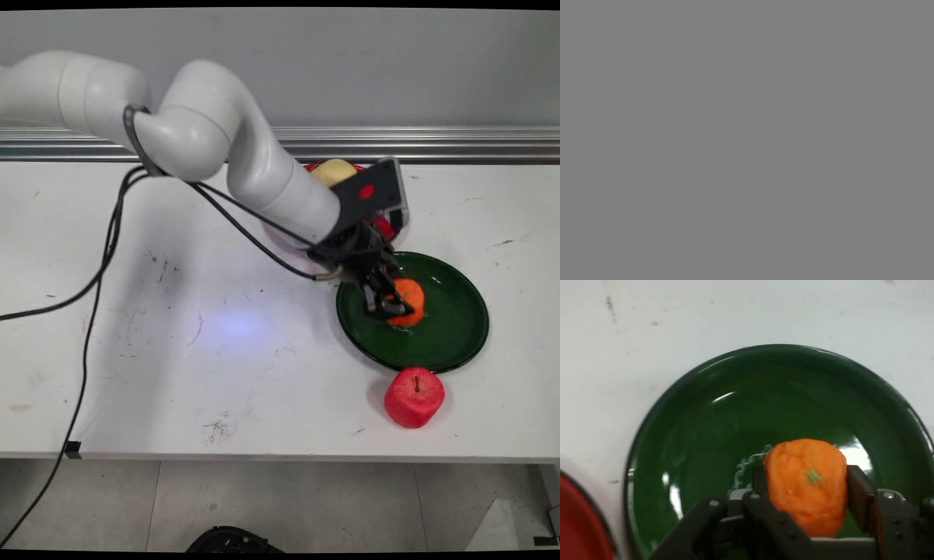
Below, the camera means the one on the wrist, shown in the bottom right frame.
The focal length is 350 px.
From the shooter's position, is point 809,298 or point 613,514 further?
point 809,298

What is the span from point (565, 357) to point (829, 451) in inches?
11.15

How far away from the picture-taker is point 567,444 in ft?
1.005

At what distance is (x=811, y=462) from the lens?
6.86 inches

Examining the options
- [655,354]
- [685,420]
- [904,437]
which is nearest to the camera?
[904,437]

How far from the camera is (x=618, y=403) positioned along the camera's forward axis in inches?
12.54

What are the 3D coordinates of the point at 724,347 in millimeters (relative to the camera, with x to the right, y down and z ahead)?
(-21, -68, 335)

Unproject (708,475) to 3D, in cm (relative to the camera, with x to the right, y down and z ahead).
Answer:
(-3.1, 4.4, 28.1)

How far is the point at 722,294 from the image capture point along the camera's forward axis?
0.364 m

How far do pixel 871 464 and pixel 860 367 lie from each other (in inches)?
3.00

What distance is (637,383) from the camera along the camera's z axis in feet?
1.070

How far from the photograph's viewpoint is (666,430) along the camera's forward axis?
0.918 feet

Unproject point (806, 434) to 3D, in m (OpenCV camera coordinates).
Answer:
(0.049, 0.012, 0.288)

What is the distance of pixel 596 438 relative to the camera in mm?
306

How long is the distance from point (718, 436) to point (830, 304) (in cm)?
17.3

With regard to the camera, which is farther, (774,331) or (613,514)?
(774,331)

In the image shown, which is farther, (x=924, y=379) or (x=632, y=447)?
(x=924, y=379)

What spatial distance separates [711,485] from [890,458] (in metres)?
0.139

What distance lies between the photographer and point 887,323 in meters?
0.332

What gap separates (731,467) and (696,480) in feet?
0.095

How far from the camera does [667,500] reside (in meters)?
0.268

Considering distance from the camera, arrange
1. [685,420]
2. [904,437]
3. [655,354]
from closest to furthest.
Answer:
[904,437]
[685,420]
[655,354]

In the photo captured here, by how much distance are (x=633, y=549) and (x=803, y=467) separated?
0.136 meters
